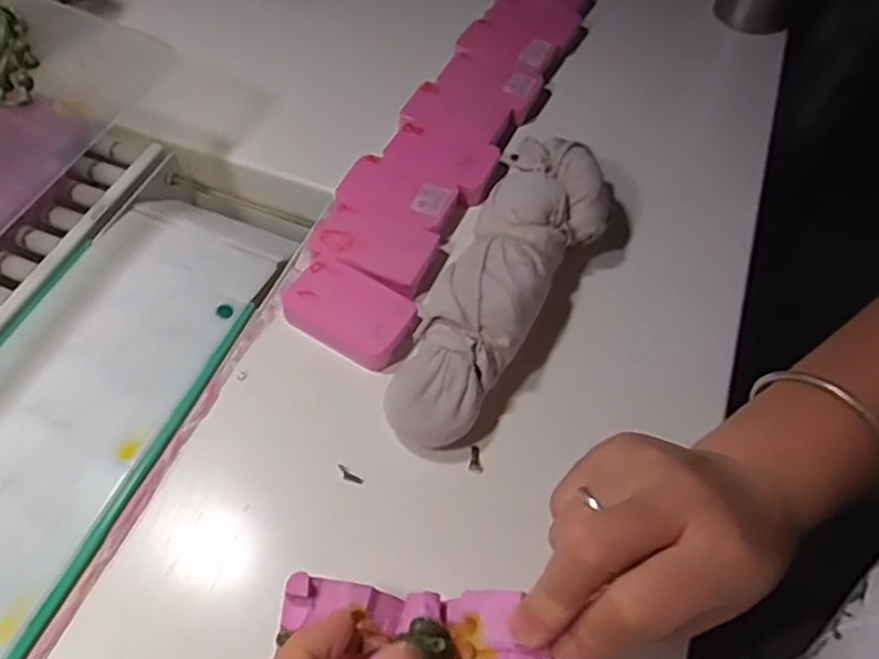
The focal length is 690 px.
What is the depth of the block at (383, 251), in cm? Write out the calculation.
Endpoints: (320, 220), (437, 271)
Physical size ~ 7.9 cm
Size in the image = sqrt((437 - 320)**2 + (271 - 220)**2) = 128 px
Distance = focal length * physical size / size in the image = 690 * 7.9 / 128 = 42.6 cm
